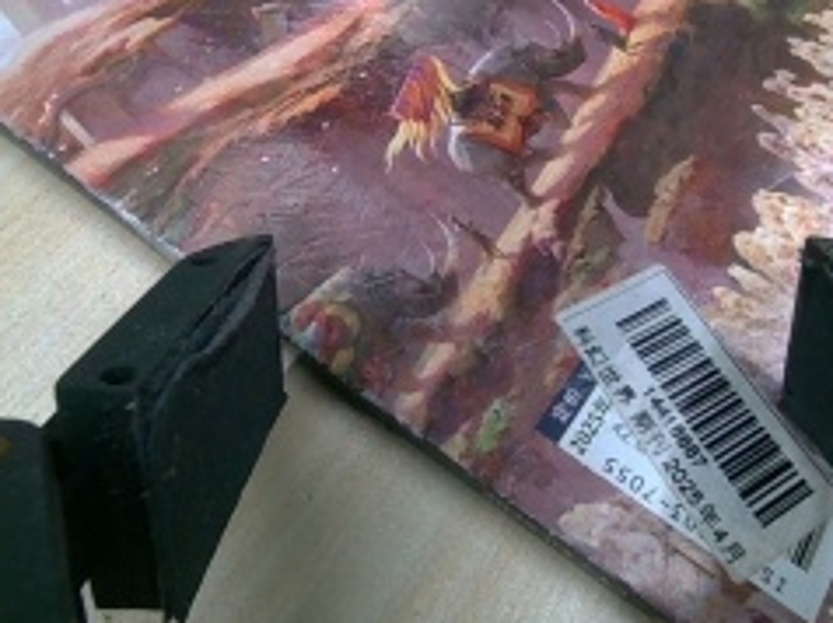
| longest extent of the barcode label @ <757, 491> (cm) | 3.9 |
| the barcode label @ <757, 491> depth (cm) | 9.6 |
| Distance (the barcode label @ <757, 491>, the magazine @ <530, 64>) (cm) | 7.4 |
